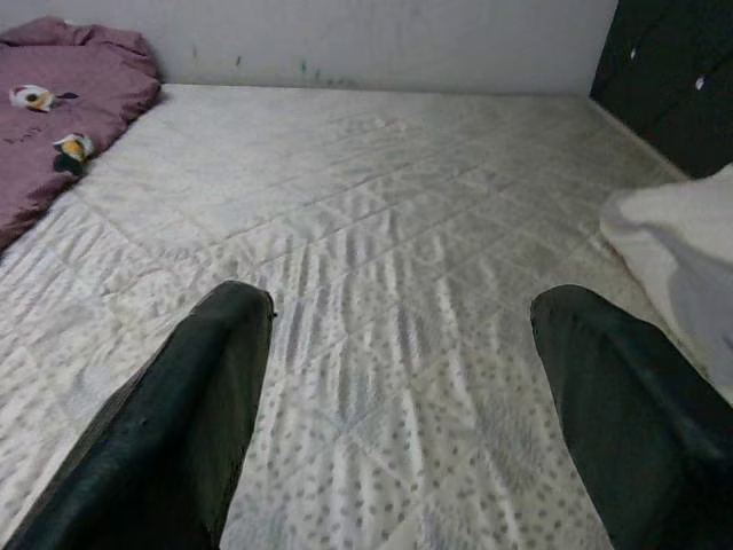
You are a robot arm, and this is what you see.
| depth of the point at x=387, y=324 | 60.5 centimeters |
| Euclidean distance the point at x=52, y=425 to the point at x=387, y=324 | 38.3 centimeters |
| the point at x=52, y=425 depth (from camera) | 47.8 centimeters |
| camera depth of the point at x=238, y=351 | 8.0 centimeters |
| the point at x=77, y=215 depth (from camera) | 79.0 centimeters |
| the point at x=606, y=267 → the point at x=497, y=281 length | 18.9 centimeters |
